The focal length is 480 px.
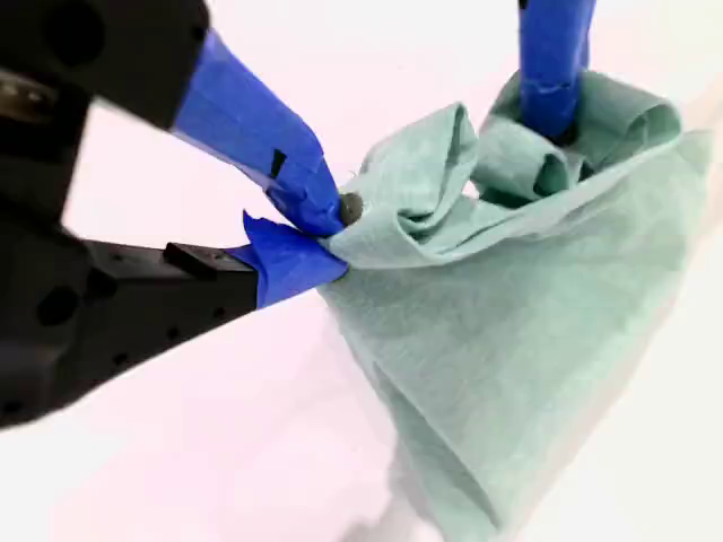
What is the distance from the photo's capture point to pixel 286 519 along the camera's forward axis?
22.4 centimetres

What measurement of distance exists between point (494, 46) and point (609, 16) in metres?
0.07

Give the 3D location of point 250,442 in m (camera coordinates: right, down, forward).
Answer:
(-0.071, 0.104, 0.256)

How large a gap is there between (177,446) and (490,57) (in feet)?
1.06

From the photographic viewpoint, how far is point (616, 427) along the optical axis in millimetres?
176

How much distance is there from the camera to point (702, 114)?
0.22m

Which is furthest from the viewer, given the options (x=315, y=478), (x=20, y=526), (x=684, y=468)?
(x=20, y=526)

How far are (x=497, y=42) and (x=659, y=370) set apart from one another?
0.25m

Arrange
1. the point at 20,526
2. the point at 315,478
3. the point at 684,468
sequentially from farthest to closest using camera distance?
the point at 20,526 > the point at 315,478 > the point at 684,468

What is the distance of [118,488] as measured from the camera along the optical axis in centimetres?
28.7

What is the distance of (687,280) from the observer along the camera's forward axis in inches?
7.13

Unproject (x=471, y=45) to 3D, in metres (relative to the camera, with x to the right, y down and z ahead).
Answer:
(0.058, -0.161, 0.335)

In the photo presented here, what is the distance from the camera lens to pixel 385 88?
361mm

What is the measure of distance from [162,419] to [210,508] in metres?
0.07

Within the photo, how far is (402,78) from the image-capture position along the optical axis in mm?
357

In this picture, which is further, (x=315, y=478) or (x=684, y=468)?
(x=315, y=478)

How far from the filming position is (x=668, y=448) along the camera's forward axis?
0.546 feet

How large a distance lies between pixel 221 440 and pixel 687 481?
0.22 m

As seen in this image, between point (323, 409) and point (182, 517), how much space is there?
0.319ft

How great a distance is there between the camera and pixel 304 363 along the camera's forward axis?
10.43 inches

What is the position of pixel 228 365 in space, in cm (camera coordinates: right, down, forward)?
(-9.5, 6.9, 29.3)

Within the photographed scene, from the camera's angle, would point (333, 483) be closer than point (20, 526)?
Yes

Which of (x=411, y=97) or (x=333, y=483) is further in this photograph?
(x=411, y=97)
